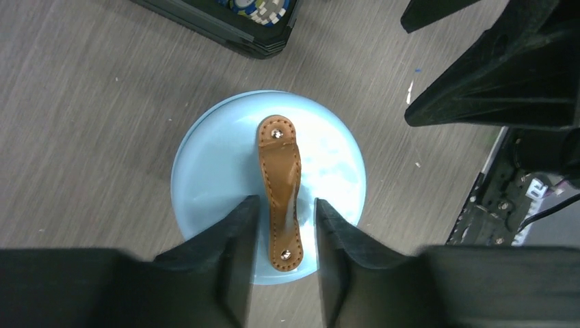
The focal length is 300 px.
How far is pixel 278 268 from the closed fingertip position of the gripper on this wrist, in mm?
38

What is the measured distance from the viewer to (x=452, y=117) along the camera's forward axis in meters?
0.170

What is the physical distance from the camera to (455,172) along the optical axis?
39.0cm

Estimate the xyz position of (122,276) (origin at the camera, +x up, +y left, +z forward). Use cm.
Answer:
(-1.4, 2.1, 3.7)

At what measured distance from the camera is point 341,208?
165 millimetres

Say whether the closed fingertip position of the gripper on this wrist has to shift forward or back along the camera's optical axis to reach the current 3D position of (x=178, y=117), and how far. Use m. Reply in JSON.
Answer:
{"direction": "forward", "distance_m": 0.139}

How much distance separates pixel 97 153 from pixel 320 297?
0.289 metres

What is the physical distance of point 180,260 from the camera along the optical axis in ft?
0.226

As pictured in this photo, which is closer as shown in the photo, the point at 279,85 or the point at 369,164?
the point at 279,85

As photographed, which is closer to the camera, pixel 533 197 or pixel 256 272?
pixel 256 272

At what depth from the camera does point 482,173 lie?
0.401 meters

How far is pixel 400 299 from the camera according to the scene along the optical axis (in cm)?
4.4

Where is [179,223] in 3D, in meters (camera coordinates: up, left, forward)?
(-0.028, 0.054, 0.146)

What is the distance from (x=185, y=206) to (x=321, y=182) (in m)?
0.070

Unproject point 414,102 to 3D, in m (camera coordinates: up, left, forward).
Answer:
(0.037, -0.073, 0.172)

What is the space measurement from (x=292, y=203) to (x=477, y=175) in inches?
14.39

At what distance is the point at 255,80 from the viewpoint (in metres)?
0.304

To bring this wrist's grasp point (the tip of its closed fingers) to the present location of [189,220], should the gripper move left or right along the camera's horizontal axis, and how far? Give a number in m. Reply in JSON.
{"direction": "left", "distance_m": 0.047}

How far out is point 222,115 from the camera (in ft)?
0.466

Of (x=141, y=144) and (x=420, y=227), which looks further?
(x=420, y=227)

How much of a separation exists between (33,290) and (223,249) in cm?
5.1

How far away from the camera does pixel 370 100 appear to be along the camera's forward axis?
0.342 metres

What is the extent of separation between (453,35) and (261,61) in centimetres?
24.5

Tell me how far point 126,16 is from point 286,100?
214 mm

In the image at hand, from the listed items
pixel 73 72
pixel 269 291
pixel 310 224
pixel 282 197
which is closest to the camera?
pixel 282 197

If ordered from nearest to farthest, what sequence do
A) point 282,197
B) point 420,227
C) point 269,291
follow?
point 282,197 < point 269,291 < point 420,227

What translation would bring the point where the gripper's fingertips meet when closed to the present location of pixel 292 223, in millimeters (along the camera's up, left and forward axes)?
(-11, -4, 1)
